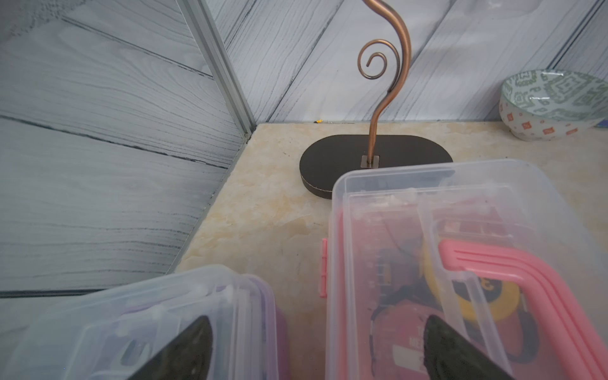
approach-axis distance from fingertips to the patterned bowl located at (x=553, y=105) (inches) ... 10
side offset from the gripper to the patterned bowl located at (x=553, y=105) (inches) ... 13 to the right
Tool tip up/down in camera frame to the patterned bowl located at (x=553, y=105) ... up
